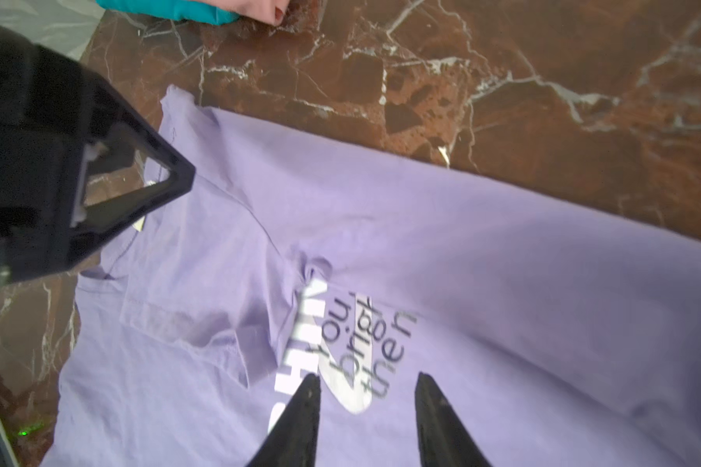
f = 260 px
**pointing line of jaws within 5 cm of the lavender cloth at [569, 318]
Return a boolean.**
false

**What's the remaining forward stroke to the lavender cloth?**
4.3 cm.

